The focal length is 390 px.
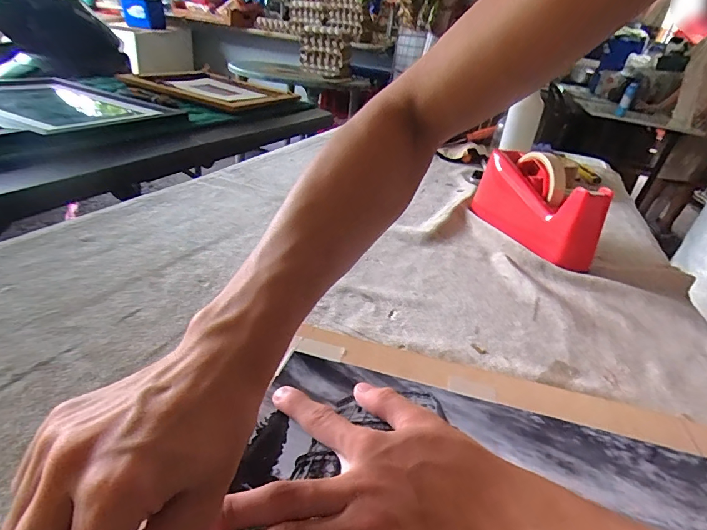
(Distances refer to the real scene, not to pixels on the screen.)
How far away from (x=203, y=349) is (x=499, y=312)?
11.98 inches

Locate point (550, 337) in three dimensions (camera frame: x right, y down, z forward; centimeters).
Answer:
(18.8, 6.9, 37.4)

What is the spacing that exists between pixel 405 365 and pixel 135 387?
0.200 m

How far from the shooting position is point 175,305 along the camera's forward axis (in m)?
0.351

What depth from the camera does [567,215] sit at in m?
0.468

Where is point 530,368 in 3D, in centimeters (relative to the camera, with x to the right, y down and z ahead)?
(15.0, 8.8, 33.2)

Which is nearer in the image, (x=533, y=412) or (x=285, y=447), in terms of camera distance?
(x=285, y=447)

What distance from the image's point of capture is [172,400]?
6.61 inches

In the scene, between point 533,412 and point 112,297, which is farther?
point 112,297

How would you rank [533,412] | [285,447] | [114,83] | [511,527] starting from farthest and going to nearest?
[114,83]
[533,412]
[285,447]
[511,527]

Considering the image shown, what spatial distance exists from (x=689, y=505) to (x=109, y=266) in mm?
492

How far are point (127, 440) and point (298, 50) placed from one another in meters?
2.894

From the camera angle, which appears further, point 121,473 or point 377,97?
point 377,97

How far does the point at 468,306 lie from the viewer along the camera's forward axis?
40.5 centimetres

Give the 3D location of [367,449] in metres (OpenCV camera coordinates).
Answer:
(0.008, 0.101, 0.215)

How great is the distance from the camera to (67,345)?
0.968 ft

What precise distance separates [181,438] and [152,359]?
0.161 m

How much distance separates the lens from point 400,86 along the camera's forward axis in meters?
0.277

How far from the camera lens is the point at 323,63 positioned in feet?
8.216

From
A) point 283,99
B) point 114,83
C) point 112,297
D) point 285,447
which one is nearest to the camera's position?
point 285,447

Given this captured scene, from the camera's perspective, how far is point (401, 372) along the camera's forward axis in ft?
1.015

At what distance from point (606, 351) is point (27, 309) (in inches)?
19.94

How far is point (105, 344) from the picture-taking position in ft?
0.995
